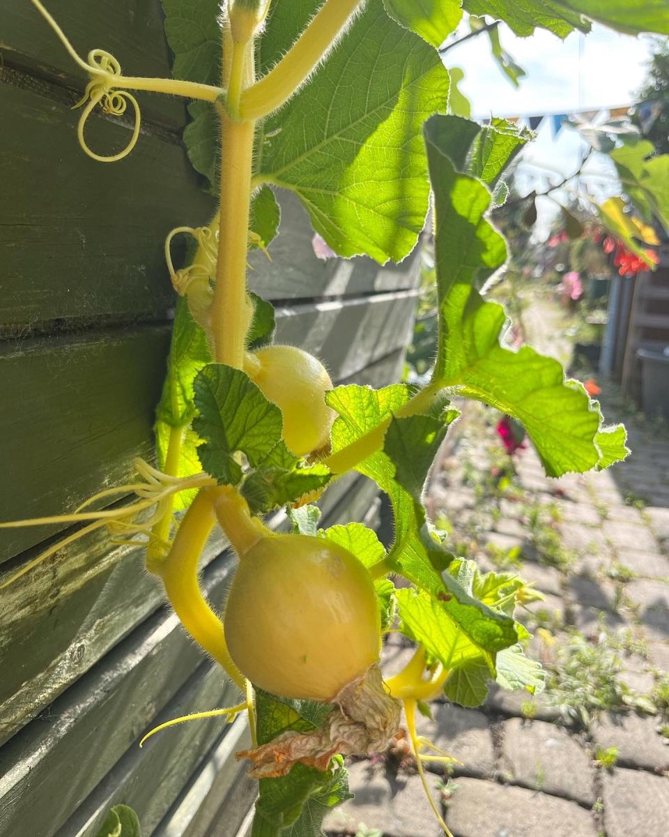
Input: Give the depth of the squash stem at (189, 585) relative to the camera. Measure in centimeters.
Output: 53.1
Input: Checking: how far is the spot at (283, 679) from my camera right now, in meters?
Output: 0.457
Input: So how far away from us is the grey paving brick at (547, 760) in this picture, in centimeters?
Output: 162.7
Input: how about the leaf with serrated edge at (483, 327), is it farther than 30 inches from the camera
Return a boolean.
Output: false
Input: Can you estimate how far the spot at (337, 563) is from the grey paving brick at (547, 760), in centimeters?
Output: 128.4
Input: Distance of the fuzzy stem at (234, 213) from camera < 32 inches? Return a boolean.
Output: true
